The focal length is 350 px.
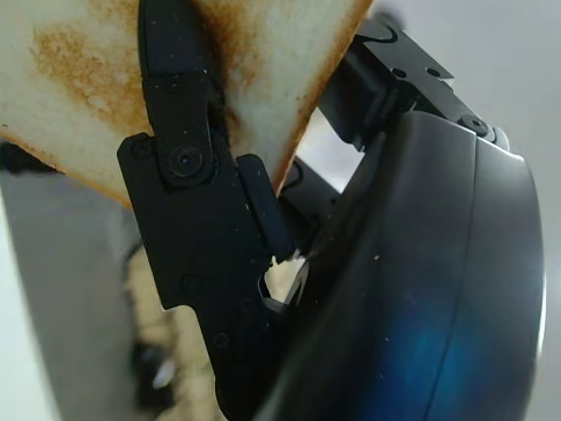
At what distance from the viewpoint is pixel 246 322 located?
0.071m

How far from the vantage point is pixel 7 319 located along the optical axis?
42.6 cm

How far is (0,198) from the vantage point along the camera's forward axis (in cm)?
44.7

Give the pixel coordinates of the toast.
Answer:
[110,24]

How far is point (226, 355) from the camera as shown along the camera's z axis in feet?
0.230
